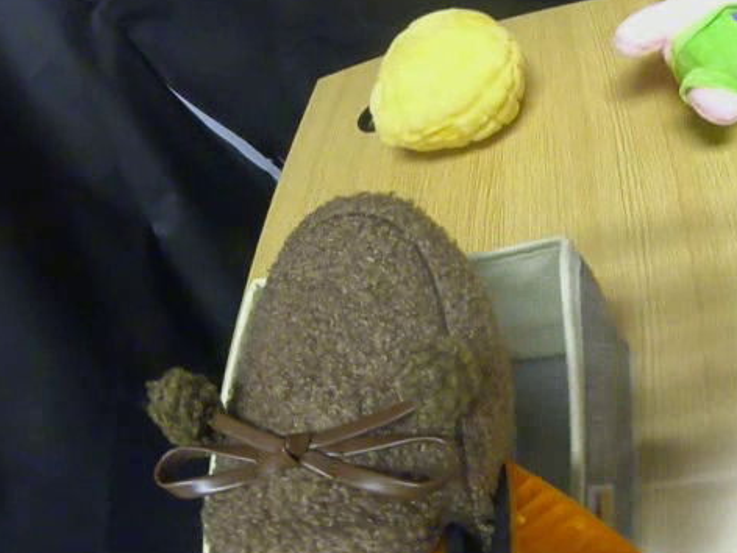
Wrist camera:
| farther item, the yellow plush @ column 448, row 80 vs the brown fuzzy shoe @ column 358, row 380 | The yellow plush |
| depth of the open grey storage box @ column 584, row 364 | 185 mm |
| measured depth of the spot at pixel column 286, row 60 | 811 mm |
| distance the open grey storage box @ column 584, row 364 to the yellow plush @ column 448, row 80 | 330 mm |
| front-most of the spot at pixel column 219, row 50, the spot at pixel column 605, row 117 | The spot at pixel column 605, row 117 |
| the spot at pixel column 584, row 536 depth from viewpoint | 94 mm |
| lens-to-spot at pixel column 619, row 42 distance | 325 mm |
